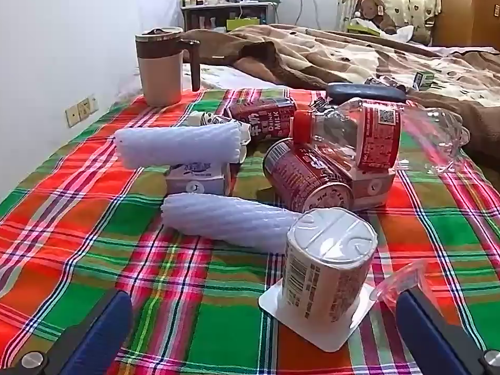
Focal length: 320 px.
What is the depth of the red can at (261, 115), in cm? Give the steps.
Real size ≈ 4.9 cm
Endpoints: (260, 99), (264, 139)
Size in pixels = √((264 − 260)² + (139 − 99)²) = 40 px
Distance = focal length × real size / size in pixels = 320 × 4.9 / 40 = 39.2 cm
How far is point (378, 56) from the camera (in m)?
1.205
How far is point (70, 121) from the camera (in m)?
1.269
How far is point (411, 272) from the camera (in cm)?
21.6
